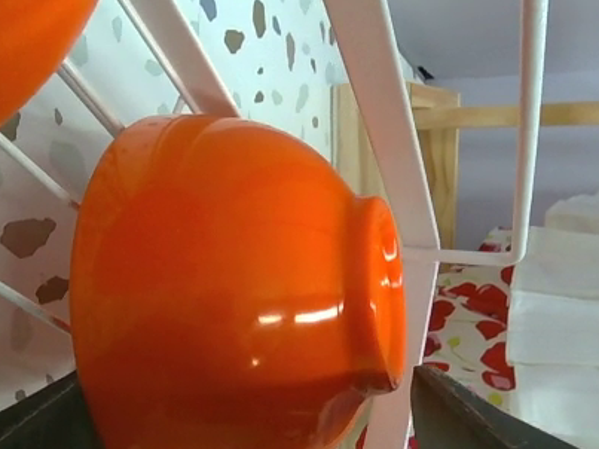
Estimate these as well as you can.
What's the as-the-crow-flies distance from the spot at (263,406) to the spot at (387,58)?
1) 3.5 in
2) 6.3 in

1

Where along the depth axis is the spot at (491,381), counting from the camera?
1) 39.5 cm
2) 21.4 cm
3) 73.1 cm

1

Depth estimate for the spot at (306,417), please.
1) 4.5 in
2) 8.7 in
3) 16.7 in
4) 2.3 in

1

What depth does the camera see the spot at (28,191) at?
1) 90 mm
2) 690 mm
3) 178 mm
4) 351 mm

3

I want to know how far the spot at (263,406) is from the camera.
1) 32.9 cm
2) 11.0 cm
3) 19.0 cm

2

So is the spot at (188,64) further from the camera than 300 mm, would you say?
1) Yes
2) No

2

